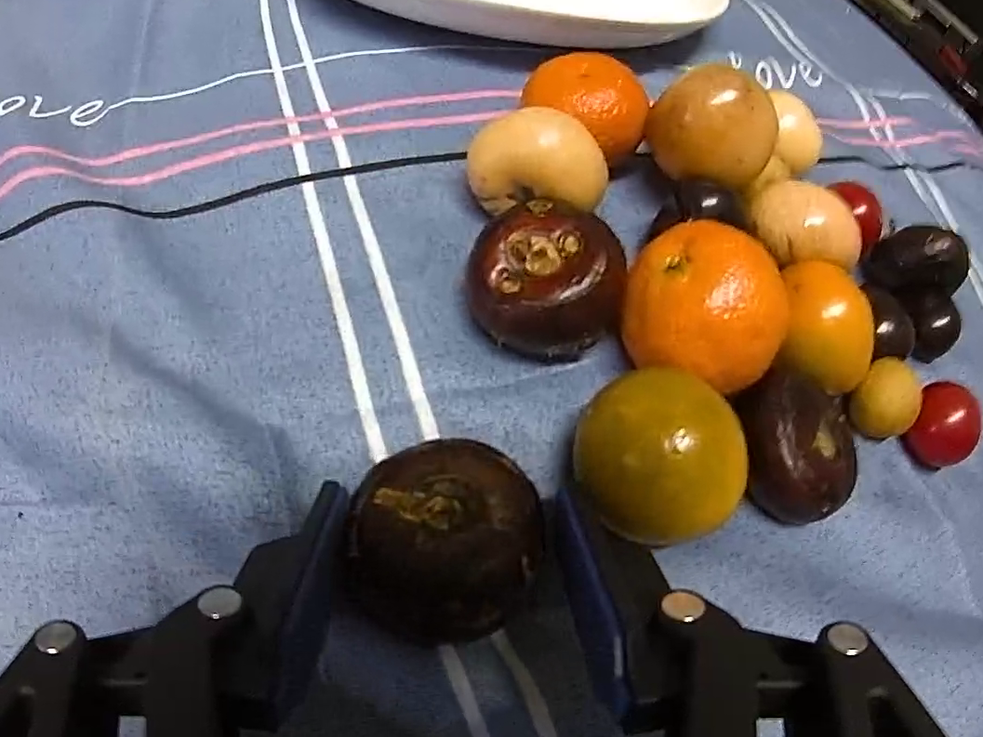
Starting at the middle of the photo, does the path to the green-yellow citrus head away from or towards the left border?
away from
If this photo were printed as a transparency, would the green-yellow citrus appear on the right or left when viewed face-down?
left
